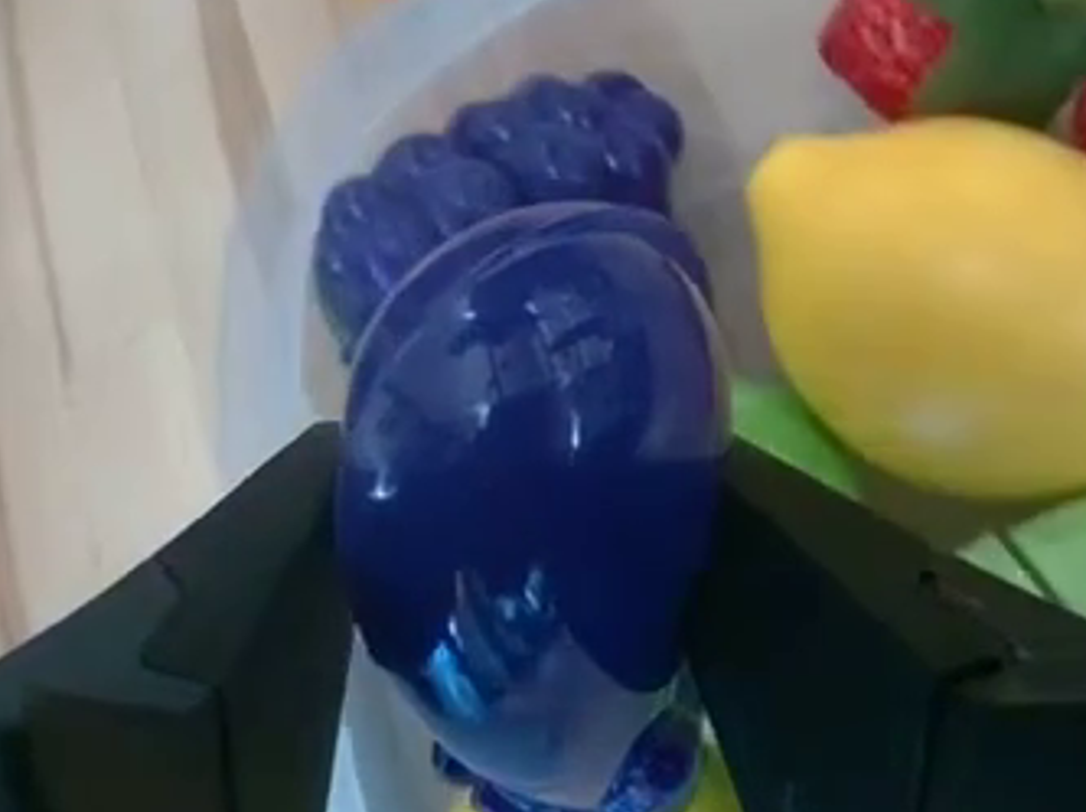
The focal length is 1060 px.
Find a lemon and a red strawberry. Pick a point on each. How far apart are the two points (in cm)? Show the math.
Lemon: at (980, 298), depth ~ 11.4 cm
Red strawberry: at (885, 37), depth ~ 13.5 cm
Offset in the image plane ~ 3.3 cm
Depth offset = 13.5 - 11.4 = 2.1 cm
Total distance = sqrt(offset in the image plane**2 + depth offset**2) = sqrt(3.3**2 + 2.1**2) = 3.9 cm
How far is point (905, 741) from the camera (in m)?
0.06
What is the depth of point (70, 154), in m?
0.28
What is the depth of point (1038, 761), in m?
0.05
